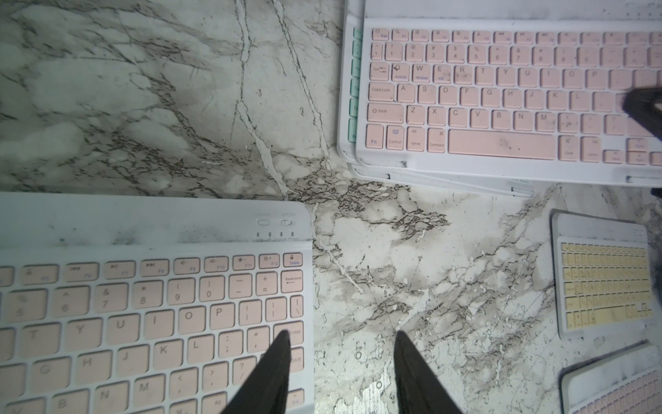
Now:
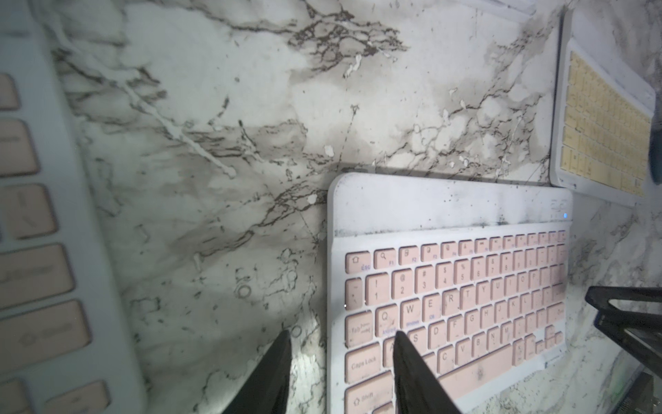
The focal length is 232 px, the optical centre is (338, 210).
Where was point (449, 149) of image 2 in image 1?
[473, 280]
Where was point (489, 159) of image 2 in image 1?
[501, 288]
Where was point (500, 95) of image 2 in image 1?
[509, 245]
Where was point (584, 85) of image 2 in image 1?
[578, 235]
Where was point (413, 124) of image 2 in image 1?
[451, 266]
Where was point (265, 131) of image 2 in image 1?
[377, 270]
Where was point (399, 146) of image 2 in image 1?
[442, 278]
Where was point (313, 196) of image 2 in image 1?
[395, 305]
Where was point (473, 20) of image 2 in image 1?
[490, 203]
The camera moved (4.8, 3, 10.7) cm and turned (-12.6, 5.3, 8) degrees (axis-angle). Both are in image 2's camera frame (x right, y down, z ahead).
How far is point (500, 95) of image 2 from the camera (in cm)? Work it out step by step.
In image 1: (509, 245)
Lens distortion: small, but non-square pixels can throw off triangulation
Estimated depth: about 16.7 cm
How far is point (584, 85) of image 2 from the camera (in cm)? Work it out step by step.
In image 1: (578, 235)
Lens distortion: small, but non-square pixels can throw off triangulation
Estimated depth: about 22.3 cm
